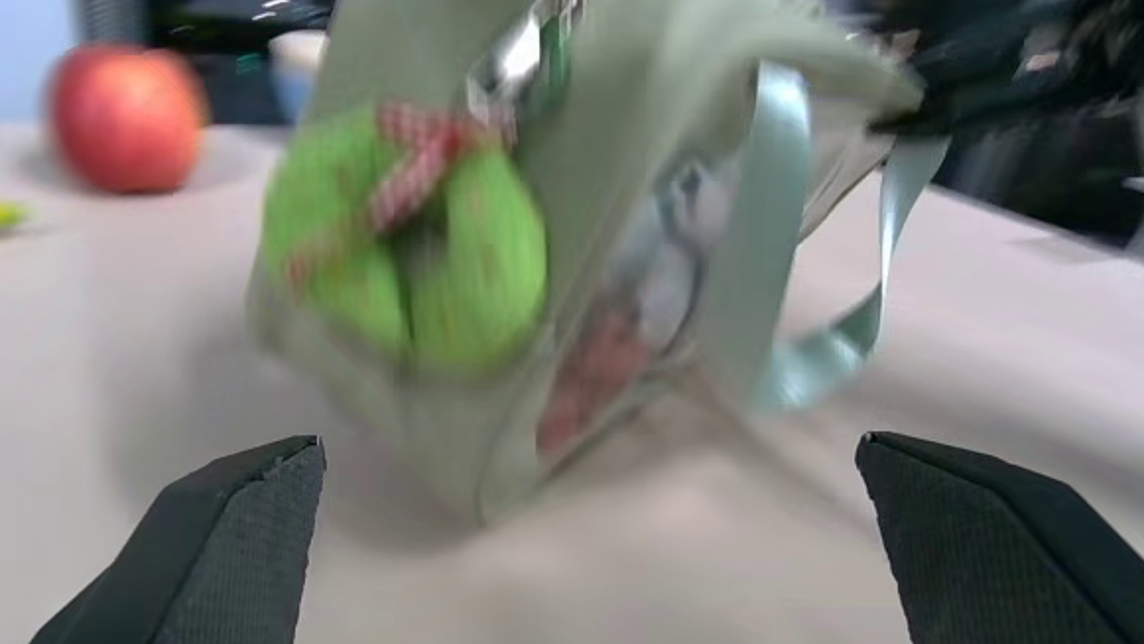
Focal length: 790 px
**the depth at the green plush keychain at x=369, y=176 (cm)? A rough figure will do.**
16 cm

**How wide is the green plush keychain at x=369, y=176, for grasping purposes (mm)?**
61 mm

